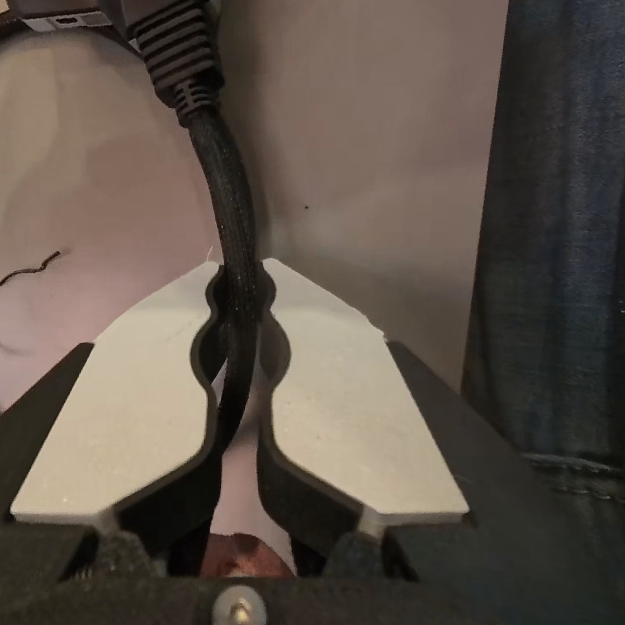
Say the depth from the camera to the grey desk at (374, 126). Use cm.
13.5
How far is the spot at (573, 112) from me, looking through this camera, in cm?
15.3
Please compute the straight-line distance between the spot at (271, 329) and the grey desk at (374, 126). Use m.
0.072
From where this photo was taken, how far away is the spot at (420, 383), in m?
0.088
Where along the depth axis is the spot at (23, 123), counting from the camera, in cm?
16.3
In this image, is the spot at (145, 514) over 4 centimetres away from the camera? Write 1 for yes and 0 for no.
1
